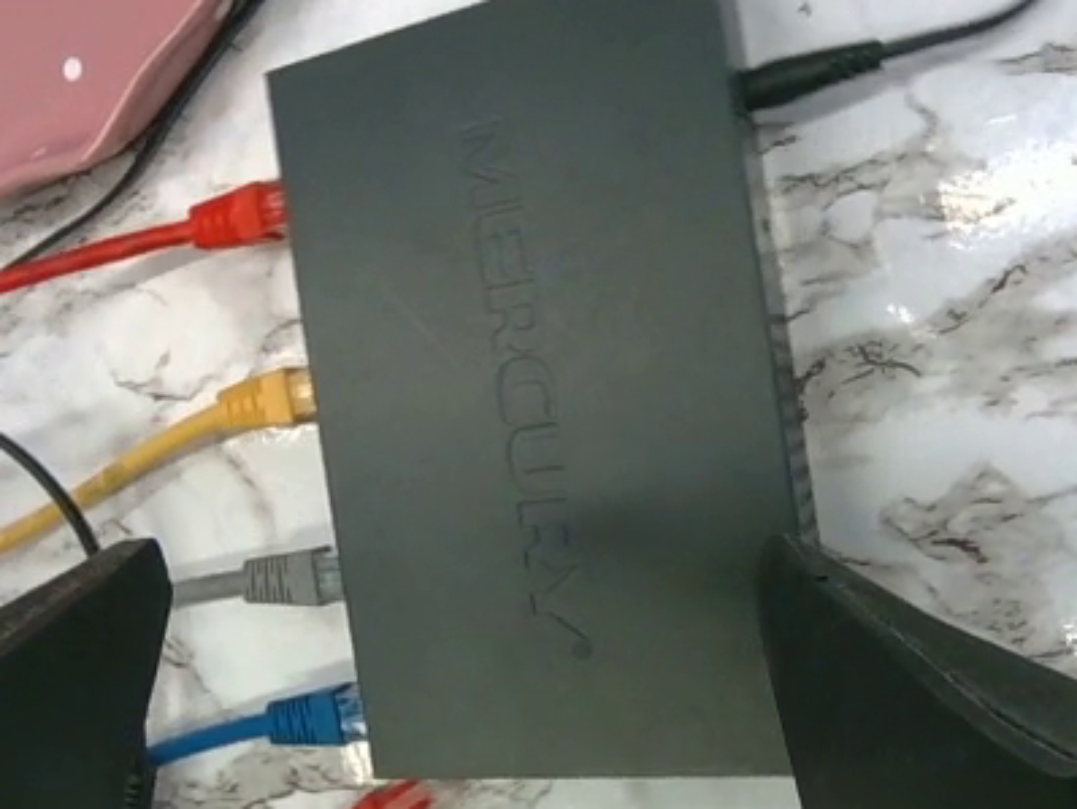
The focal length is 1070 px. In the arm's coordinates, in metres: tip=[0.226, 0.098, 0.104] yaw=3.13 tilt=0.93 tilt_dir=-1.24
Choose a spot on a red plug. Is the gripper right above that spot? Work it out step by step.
Red plug: at (242, 217)
Where the gripper would land: (604, 522)
Error right in the picture: about -0.092 m
Error up in the picture: about 0.068 m
Picture right, in the arm's axes = (cos(yaw), sin(yaw)) = (cos(3.13), sin(3.13)) = (-1.000, 0.012)
Picture up, in the arm's axes = (-sin(yaw), cos(yaw)) = (-0.012, -1.000)
Move = error right * picture right + error up * picture up = -0.092 * (-1.000, 0.012) + 0.068 * (-0.012, -1.000) = (0.091, -0.069) m
Goal = tip + move = (0.226, 0.098) + (0.091, -0.069) = (0.317, 0.029) m
Distance to move = sqrt(0.091^2 + (-0.069)^2) = 0.114 m
Lined up (within 0.02 m)? 0.114 >= 0.02, so no
